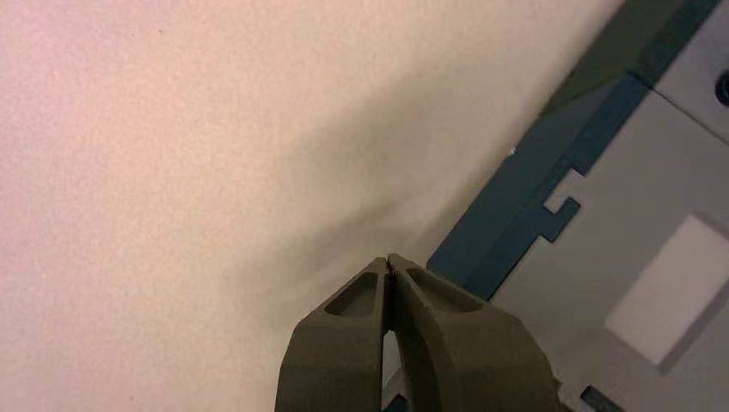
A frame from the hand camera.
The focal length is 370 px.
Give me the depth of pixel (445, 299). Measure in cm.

10.1cm.

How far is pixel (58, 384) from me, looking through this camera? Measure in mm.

212mm.

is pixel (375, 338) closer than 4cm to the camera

No.

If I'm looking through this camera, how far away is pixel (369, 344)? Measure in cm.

7.7cm.

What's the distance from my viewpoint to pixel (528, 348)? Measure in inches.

2.9in.

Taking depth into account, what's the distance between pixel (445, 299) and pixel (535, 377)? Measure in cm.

3.3cm.

